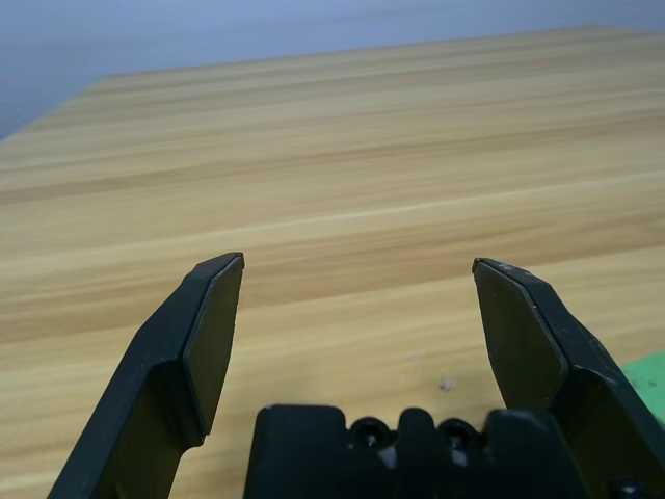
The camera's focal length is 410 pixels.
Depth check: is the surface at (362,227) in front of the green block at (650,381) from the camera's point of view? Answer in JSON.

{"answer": false}

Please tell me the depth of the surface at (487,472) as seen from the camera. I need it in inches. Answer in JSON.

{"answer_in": 2.2}

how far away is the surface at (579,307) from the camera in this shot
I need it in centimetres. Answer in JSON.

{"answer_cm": 19.7}

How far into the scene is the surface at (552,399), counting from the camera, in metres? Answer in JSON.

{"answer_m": 0.079}

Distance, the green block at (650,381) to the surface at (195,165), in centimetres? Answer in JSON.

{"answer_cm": 38.8}

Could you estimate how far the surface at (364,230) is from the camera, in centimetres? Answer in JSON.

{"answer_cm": 27.5}

